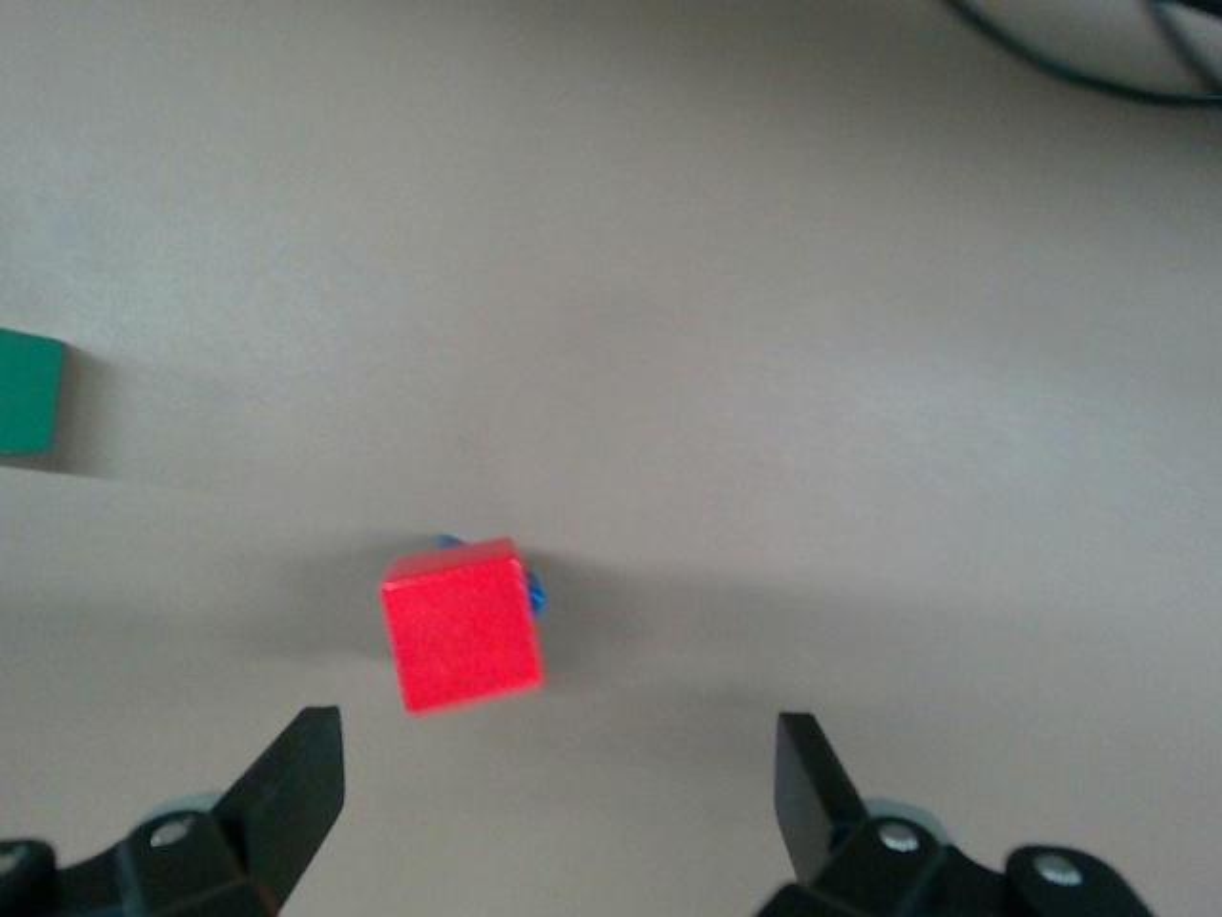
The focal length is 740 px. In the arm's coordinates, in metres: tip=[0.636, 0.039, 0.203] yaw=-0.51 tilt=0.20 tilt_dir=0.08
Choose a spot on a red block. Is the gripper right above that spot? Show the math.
Red block: pixel (455, 602)
Spot straight below the gripper: (537, 628)
Gap right in the picture: about -0.027 m
Gap up in the picture: about 0.010 m
Picture right, in the arm's axes = (cos(yaw), sin(yaw)) = (cos(-0.51), sin(-0.51)) = (0.873, -0.488)
Picture up, in the arm's axes = (-sin(yaw), cos(yaw)) = (0.488, 0.873)
Move = gap right * picture right + gap up * picture up = -0.027 * (0.873, -0.488) + 0.010 * (0.488, 0.873) = (-0.019, 0.022) m
Goal = tip + move = (0.636, 0.039) + (-0.019, 0.022) = (0.617, 0.061) m
Length of the move = sqrt((-0.019)^2 + 0.022^2) = 0.029 m
Lined up (within 0.02 m)? 0.029 >= 0.02, so no
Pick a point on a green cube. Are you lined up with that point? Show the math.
Green cube: pixel (31, 358)
Spot straight below the gripper: (537, 628)
Gap right in the picture: about -0.202 m
Gap up in the picture: about 0.103 m
Picture right, in the arm's axes = (cos(yaw), sin(yaw)) = (cos(-0.51), sin(-0.51)) = (0.873, -0.488)
Picture up, in the arm's axes = (-sin(yaw), cos(yaw)) = (0.488, 0.873)
Move = gap right * picture right + gap up * picture up = -0.202 * (0.873, -0.488) + 0.103 * (0.488, 0.873) = (-0.126, 0.188) m
Goal = tip + move = (0.636, 0.039) + (-0.126, 0.188) = (0.510, 0.227) m
Length of the move = sqrt((-0.126)^2 + 0.188^2) = 0.226 m
Lined up (within 0.02 m)? 0.226 >= 0.02, so no
